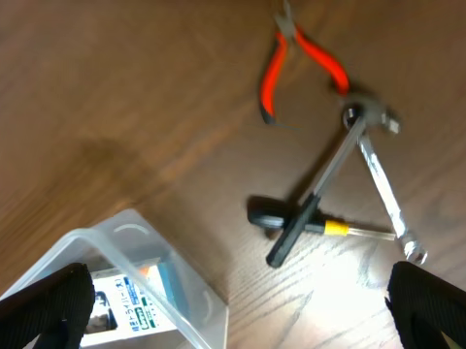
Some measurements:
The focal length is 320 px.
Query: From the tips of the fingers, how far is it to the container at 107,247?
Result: 7.3 inches.
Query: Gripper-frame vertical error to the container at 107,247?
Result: Down by 3.4 inches.
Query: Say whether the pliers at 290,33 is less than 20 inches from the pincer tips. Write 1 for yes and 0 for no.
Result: 1
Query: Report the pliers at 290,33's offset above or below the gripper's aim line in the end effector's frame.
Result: Up by 2.7 inches.
